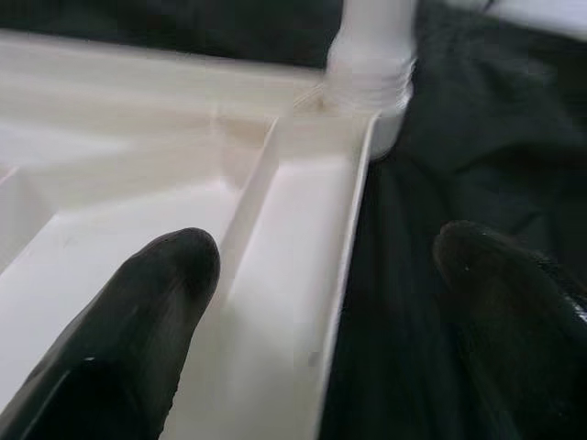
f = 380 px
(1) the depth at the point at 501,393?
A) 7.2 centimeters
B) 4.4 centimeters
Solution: A)
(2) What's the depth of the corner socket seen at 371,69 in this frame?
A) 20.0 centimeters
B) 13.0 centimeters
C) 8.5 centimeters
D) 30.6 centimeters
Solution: A)
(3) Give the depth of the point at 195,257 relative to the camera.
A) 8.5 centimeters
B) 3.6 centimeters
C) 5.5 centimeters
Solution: A)
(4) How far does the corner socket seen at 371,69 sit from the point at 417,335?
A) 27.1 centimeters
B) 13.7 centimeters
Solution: B)
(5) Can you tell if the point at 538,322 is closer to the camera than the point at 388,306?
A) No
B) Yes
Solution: B)
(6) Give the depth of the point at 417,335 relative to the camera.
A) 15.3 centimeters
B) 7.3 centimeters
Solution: A)
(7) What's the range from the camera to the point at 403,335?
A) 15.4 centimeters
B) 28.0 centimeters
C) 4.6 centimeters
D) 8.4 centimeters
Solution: A)
